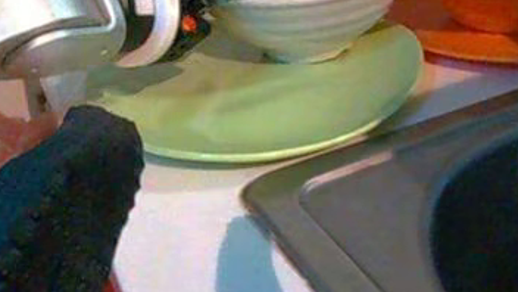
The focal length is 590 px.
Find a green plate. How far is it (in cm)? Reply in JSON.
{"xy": [225, 103], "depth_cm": 37.1}
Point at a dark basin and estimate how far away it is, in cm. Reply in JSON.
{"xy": [408, 227], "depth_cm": 26.2}
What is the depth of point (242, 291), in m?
0.235
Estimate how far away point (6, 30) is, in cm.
24.1
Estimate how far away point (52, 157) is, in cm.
7.9
